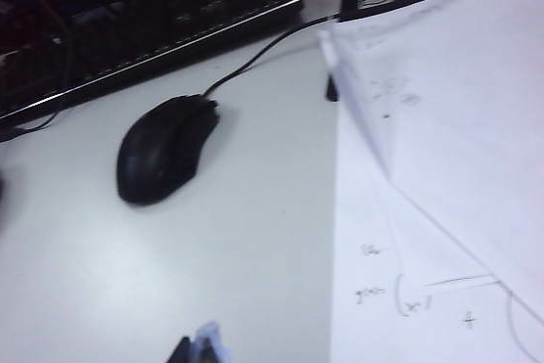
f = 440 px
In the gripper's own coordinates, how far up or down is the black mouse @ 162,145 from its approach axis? Down: 3.0 inches
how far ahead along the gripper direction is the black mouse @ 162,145 9.1 inches
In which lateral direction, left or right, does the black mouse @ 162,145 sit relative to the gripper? Left
